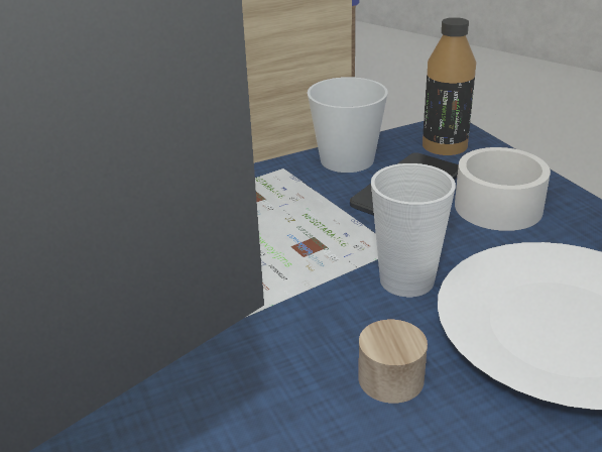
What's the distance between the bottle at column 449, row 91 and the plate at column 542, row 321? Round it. 0.32 m
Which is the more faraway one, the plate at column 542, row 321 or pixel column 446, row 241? Pixel column 446, row 241
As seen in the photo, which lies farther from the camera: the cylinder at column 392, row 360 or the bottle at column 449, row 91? The bottle
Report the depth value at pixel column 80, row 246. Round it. 0.30 m
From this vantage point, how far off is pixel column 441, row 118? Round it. 0.84 m
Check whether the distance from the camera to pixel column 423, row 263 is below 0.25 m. No
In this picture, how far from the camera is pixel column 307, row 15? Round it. 1.13 m
